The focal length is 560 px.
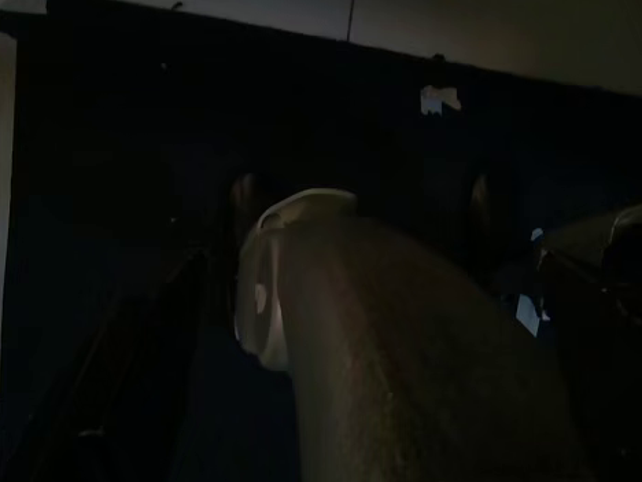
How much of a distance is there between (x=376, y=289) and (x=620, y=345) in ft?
0.283

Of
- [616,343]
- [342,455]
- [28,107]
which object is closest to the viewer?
[616,343]

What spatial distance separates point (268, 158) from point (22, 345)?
0.317m

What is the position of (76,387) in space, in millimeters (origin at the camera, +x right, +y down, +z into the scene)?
(-31, 19, 72)

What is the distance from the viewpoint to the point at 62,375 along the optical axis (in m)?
0.074

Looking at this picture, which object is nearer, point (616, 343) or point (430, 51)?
point (616, 343)

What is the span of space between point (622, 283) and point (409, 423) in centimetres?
5.1

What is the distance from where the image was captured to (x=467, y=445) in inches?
4.30

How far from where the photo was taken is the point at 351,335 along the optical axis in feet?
0.482

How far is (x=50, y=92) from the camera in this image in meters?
0.536

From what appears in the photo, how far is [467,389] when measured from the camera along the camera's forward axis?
121 mm

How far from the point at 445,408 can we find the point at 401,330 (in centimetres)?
2.8

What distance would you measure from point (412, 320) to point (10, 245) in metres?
0.534

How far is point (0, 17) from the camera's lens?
0.514 metres

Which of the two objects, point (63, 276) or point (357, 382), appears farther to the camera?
point (63, 276)

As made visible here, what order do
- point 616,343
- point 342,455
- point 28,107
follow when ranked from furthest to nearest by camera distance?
point 28,107 → point 342,455 → point 616,343

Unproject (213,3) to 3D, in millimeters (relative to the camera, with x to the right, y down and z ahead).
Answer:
(-106, -234, 541)

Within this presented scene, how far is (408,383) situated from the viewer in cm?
12.5

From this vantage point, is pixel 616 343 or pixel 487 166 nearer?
pixel 616 343

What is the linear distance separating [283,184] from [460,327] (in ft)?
1.478

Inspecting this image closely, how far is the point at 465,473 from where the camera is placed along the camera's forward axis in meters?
0.104

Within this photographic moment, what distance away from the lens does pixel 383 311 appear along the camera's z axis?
0.151 meters

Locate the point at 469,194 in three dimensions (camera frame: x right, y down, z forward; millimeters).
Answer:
(164, -51, 606)
